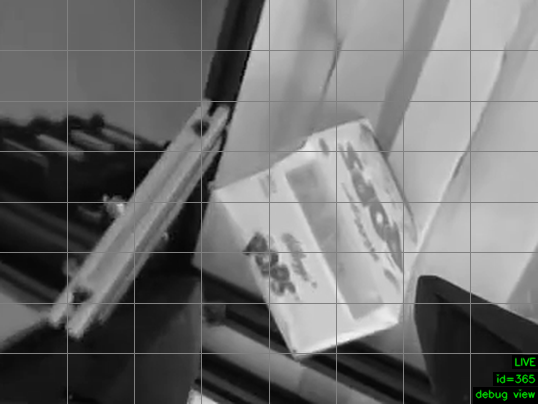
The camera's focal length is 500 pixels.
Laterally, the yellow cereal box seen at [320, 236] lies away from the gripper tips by 1.0 cm right.
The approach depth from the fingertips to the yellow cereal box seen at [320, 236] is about 6.0 cm.
